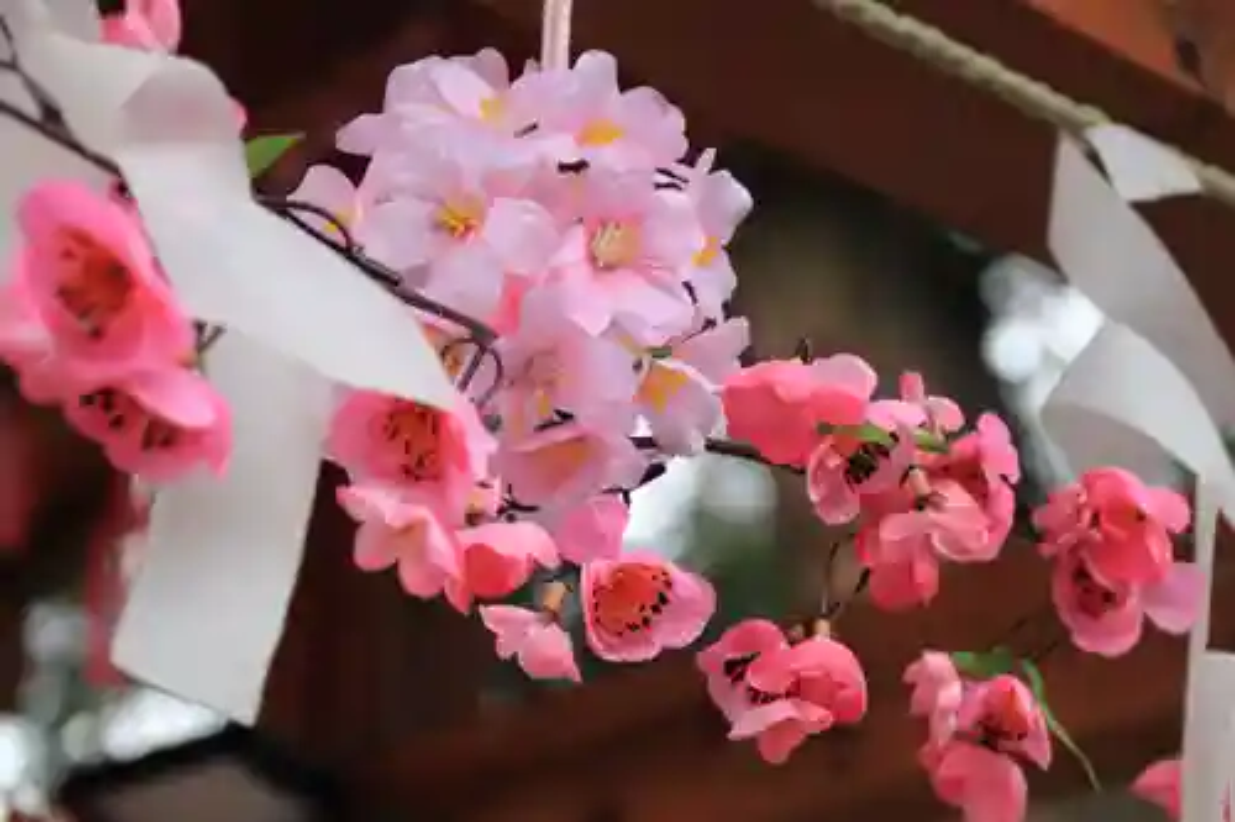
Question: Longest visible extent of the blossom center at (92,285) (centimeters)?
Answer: 2.0 centimeters.

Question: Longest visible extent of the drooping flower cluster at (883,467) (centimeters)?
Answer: 7.9 centimeters.

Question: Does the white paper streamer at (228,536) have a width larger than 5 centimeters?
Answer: No.

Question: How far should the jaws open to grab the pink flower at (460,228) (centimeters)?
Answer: 3.7 centimeters.

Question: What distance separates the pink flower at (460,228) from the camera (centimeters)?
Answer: 59.2 centimeters.

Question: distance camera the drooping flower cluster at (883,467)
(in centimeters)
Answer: 69.9 centimeters.

